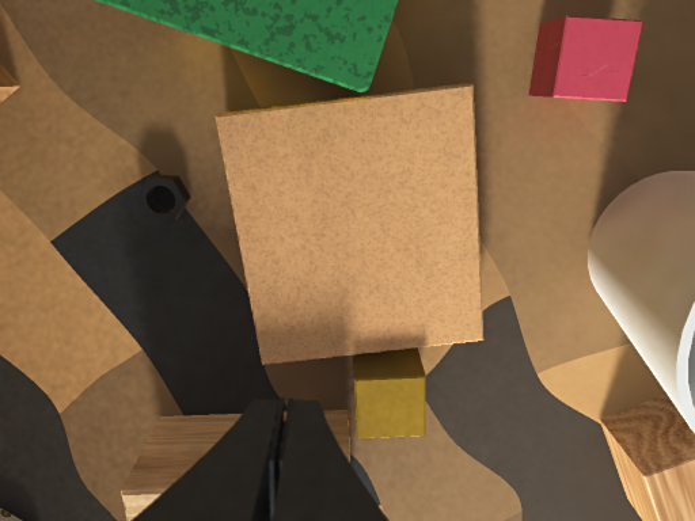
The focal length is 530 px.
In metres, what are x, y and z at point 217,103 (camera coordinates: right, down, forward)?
(-0.048, -0.059, 0.200)

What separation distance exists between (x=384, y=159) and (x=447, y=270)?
0.158 feet

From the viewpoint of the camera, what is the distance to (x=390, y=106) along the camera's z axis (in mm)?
181

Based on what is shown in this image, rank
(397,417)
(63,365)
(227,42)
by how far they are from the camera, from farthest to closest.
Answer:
(63,365), (397,417), (227,42)

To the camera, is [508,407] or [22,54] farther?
[508,407]

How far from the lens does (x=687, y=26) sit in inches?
7.61

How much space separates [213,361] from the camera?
0.233 m

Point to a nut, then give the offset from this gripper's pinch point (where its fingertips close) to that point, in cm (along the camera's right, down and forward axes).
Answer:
[151,204], offset (-6.3, -5.7, 9.3)

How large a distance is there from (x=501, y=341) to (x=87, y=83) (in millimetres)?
195

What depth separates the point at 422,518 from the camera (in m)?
0.262

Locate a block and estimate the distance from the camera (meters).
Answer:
[390, 394], 0.208 meters

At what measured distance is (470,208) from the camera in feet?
0.632

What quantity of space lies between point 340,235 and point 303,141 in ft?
0.118

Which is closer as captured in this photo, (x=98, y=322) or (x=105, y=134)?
(x=105, y=134)

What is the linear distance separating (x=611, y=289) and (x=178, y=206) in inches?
6.40

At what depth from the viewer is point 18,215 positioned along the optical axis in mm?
212

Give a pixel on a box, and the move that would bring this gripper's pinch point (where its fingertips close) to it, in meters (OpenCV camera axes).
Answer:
[357, 221], offset (0.016, -0.049, 0.081)

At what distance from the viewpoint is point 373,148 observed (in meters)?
0.185

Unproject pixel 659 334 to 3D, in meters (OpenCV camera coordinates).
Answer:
(0.088, 0.021, 0.152)

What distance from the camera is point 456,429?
0.246 m
